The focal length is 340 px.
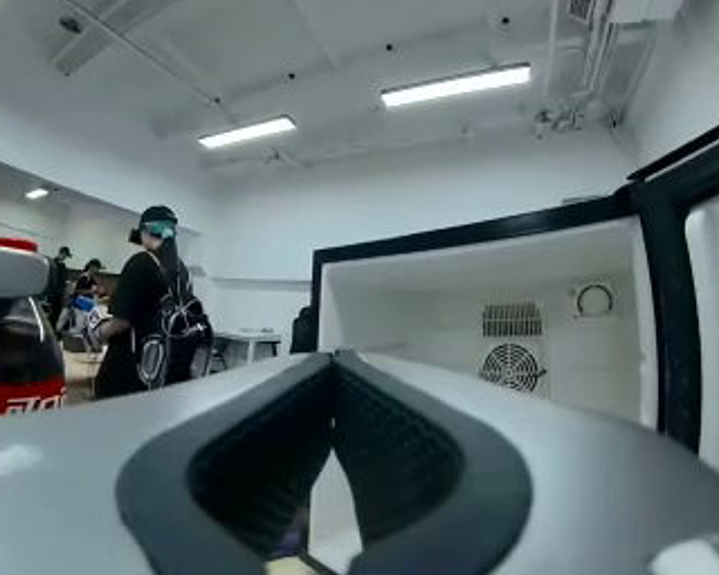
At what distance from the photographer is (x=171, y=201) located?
4.269 metres

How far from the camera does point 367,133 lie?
395.4 centimetres

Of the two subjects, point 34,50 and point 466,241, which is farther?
point 34,50

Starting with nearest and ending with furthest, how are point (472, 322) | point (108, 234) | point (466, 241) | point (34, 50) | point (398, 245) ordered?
point (466, 241), point (398, 245), point (472, 322), point (34, 50), point (108, 234)

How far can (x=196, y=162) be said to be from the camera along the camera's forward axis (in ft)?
14.821

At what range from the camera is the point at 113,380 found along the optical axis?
4.464 feet

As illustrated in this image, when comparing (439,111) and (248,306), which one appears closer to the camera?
(439,111)

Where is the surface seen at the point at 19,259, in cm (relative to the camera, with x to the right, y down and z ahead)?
(-17.4, -0.1, 13.0)

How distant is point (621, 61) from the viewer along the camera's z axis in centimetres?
232.4

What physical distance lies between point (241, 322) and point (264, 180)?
6.810 feet

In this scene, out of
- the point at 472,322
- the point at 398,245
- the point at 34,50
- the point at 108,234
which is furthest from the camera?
the point at 108,234

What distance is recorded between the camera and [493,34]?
7.798 feet

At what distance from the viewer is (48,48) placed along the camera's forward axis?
7.022 feet

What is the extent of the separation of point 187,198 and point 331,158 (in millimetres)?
2231

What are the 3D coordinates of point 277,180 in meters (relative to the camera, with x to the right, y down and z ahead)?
(-1.188, -1.505, 4.630)

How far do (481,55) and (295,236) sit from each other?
3.140 meters

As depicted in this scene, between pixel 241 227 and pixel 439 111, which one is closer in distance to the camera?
pixel 439 111

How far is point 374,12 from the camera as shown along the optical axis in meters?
2.177

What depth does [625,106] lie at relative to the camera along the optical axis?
2890mm

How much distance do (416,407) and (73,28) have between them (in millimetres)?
2985

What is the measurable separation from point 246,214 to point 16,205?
12.713 ft

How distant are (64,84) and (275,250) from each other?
340.1 cm

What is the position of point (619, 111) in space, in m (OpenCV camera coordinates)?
(2.997, -1.755, 2.989)
